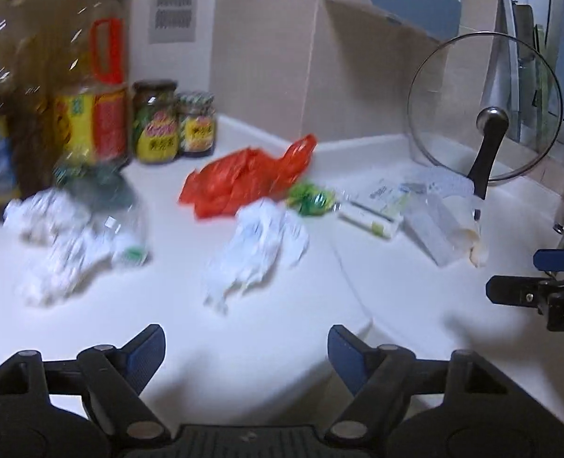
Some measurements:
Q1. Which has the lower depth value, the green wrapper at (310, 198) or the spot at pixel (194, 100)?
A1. the green wrapper at (310, 198)

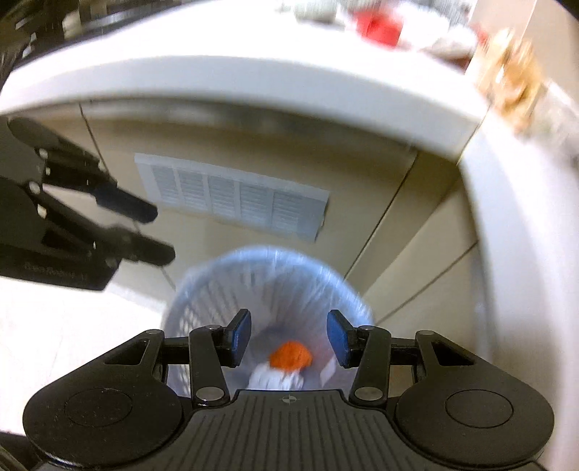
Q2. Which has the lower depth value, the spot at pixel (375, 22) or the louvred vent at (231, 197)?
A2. the spot at pixel (375, 22)

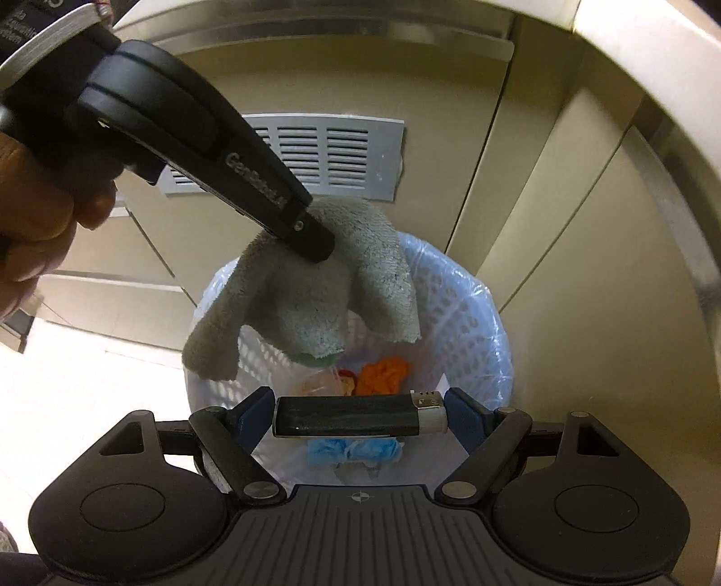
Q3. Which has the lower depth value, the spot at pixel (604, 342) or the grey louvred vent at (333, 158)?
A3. the spot at pixel (604, 342)

